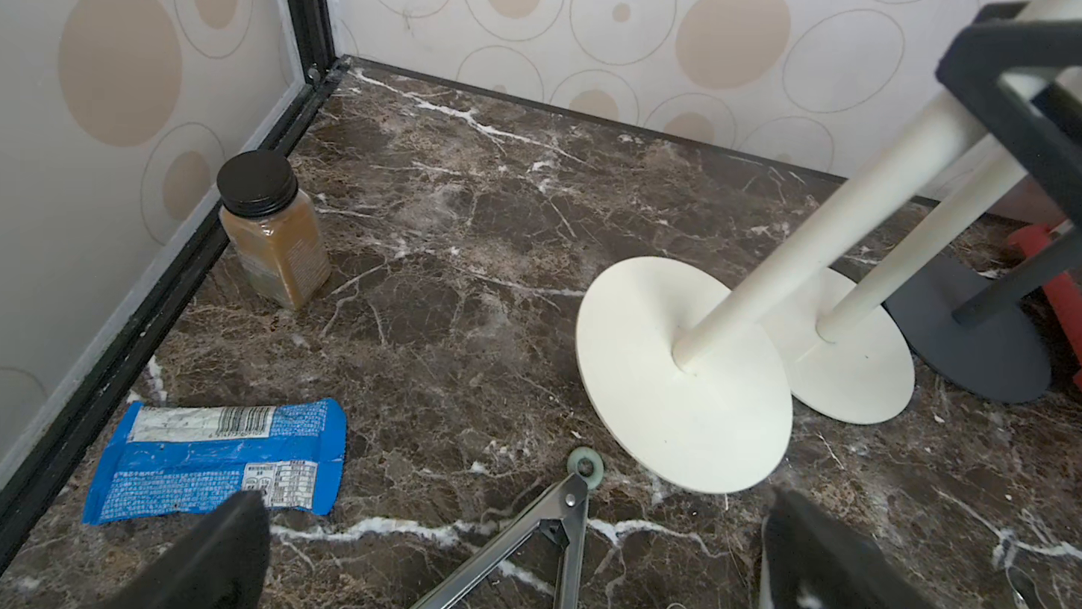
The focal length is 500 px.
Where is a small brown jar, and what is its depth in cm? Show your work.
Position in the image: (270, 220)
Endpoints: (238, 154), (308, 299)
Span in pixels = √((308 − 238)² + (299 − 154)²) = 161 px
Physical span ≈ 10.7 cm
Depth = focal length × physical span ÷ span in pixels = 500 × 10.7 ÷ 161 = 33.2 cm
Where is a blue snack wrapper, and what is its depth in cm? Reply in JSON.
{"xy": [180, 456], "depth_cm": 28.9}
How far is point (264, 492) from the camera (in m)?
0.28
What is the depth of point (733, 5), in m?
0.48
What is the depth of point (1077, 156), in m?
0.14
